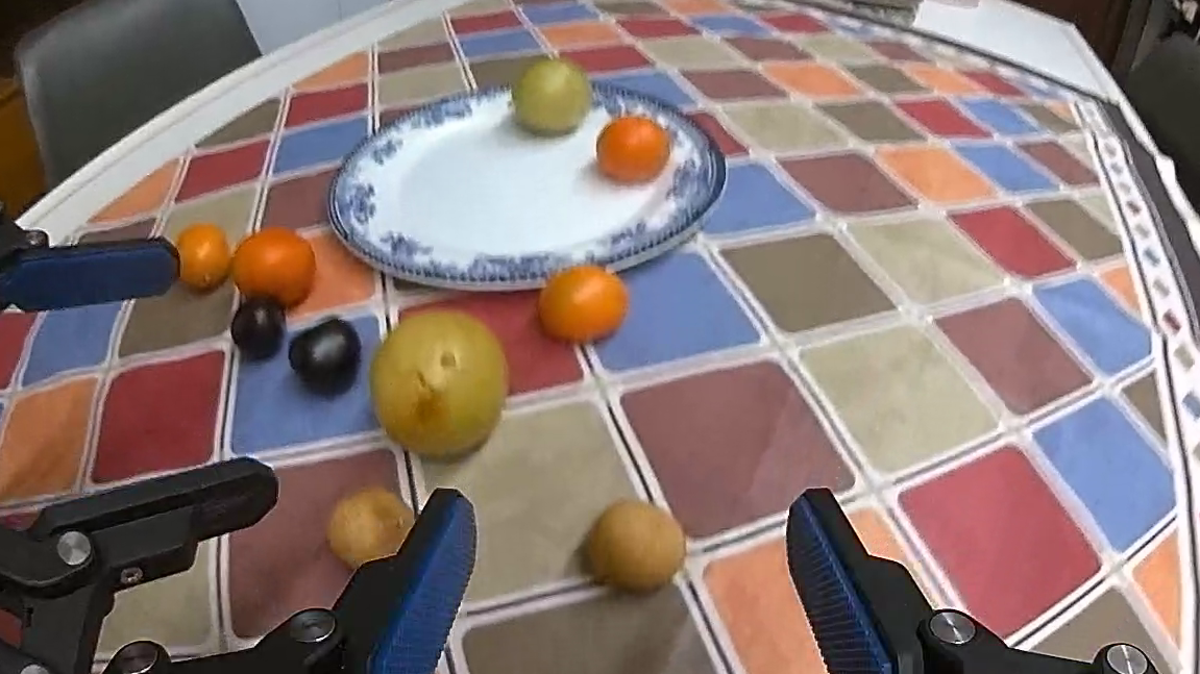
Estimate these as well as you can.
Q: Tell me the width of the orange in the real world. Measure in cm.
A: 4.2 cm.
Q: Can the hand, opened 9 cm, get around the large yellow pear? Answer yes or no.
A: Yes.
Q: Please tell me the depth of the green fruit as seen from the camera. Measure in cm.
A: 36.5 cm.
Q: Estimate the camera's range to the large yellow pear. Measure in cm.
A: 19.2 cm.
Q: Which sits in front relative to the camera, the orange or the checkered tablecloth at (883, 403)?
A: The checkered tablecloth.
